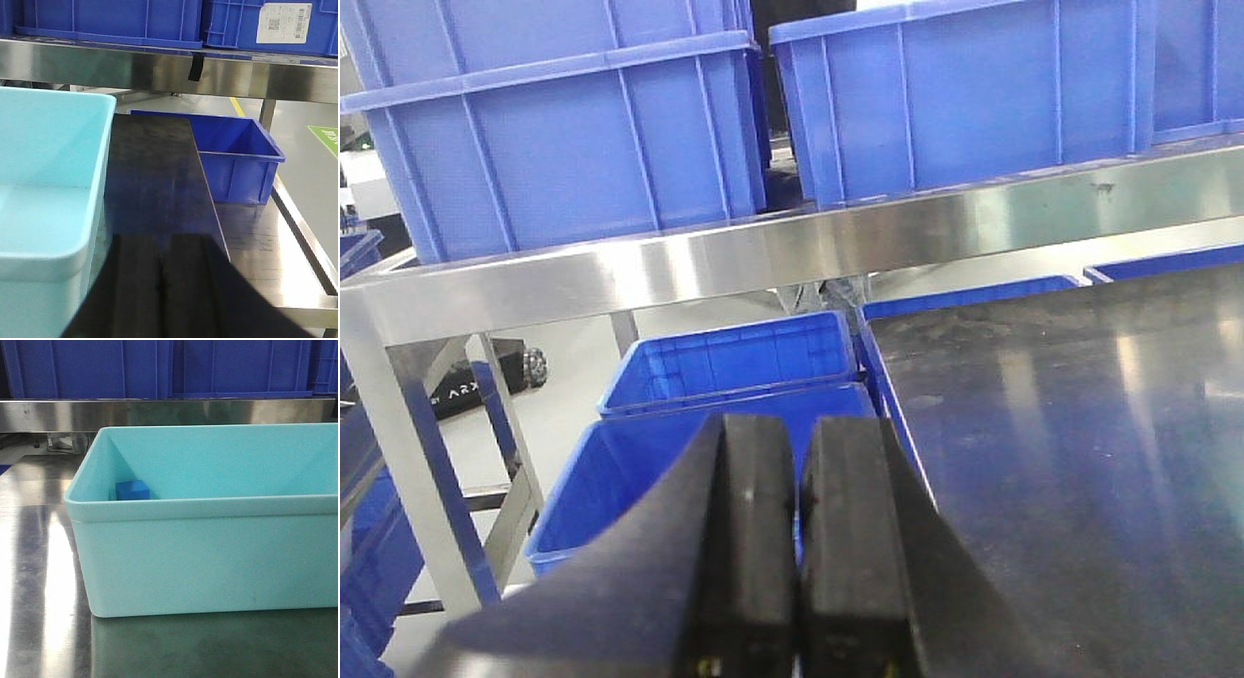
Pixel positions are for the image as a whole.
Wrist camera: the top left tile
### what depth is the spot at pixel (193, 5) at
[mm] A rough figure will do. Use a full sentence.
From the look of it, the spot at pixel (193, 5) is 730 millimetres from the camera.

### Depth reading at the blue bin seen at (236, 155), in mm? A rough figure will do. Use a full sentence.
The blue bin seen at (236, 155) has a depth from the camera of 1136 millimetres.

### How far off is the spot at pixel (258, 149) from whoever took this picture, in mm? A rough figure will do. Use a full sentence.
The range from the camera to the spot at pixel (258, 149) is 1331 millimetres.

